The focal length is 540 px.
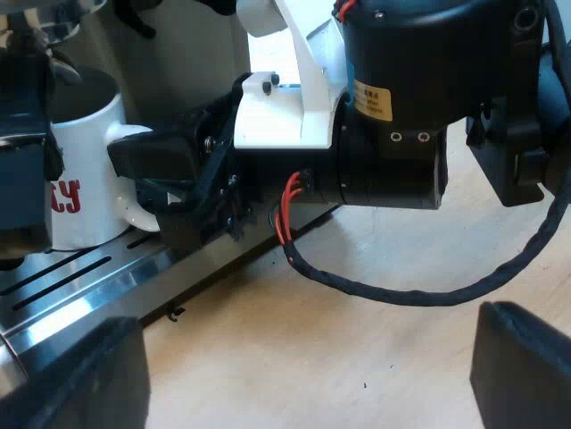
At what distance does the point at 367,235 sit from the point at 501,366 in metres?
0.374

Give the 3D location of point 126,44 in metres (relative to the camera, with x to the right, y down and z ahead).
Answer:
(-0.119, -0.131, 0.390)

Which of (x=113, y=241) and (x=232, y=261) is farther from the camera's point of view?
(x=232, y=261)

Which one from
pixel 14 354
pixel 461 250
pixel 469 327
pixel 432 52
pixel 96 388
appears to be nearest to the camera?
pixel 96 388

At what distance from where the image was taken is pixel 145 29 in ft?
1.092

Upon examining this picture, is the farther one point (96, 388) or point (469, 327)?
point (469, 327)

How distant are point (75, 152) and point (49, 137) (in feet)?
0.324

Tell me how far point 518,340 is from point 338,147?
16.7 cm

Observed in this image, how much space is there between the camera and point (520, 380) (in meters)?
0.099

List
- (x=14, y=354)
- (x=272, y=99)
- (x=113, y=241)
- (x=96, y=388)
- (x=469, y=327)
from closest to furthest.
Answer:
(x=96, y=388), (x=272, y=99), (x=14, y=354), (x=113, y=241), (x=469, y=327)

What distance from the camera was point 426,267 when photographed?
0.454m

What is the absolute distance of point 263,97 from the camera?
26.9 cm

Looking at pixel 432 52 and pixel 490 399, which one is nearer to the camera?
pixel 490 399

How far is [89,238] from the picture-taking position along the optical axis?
35.1 cm

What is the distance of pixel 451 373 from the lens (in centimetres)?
37.7

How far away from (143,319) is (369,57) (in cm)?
25.9

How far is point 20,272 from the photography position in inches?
13.31

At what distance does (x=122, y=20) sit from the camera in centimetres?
33.5

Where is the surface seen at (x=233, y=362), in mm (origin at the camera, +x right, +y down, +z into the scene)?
(-40, 91, 368)

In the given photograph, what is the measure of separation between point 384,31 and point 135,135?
0.166 metres

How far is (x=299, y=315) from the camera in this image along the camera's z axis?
0.404 m

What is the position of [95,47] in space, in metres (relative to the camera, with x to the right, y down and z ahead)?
(-0.135, -0.123, 0.372)

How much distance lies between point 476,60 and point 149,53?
0.279 metres
